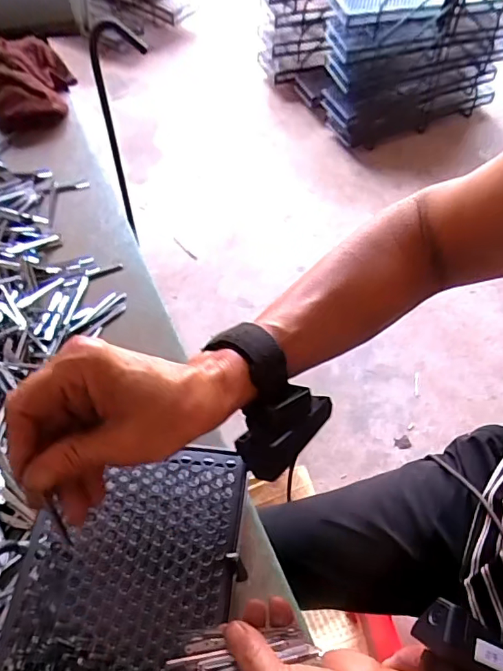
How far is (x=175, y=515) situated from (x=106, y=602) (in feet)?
0.250

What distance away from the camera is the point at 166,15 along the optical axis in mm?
1904

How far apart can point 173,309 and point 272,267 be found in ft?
0.973

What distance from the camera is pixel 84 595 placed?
0.315 m

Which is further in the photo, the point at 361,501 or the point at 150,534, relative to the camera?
the point at 361,501

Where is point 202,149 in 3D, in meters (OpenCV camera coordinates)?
(-0.136, -0.519, 1.731)

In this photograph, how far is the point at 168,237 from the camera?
144.2cm

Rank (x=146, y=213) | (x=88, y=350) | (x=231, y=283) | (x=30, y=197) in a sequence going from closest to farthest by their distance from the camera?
(x=88, y=350) → (x=30, y=197) → (x=231, y=283) → (x=146, y=213)

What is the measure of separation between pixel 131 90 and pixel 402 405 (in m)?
1.302

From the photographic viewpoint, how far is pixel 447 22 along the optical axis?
1.564 meters

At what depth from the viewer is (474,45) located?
1642 mm

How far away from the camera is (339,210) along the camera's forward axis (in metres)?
1.599

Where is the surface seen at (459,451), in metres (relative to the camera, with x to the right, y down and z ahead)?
(0.223, 0.128, 0.495)

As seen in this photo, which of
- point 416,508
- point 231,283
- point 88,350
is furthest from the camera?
point 231,283

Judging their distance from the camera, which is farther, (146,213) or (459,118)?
(459,118)

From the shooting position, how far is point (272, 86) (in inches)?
70.92

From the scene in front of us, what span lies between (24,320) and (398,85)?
4.805 ft

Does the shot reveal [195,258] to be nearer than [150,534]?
No

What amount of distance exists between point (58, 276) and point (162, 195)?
104.6 cm

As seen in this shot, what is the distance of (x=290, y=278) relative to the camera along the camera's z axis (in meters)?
1.423

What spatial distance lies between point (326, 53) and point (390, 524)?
60.33 inches

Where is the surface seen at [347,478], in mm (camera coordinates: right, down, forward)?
(217, 327, 1036)

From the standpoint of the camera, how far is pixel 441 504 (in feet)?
1.467
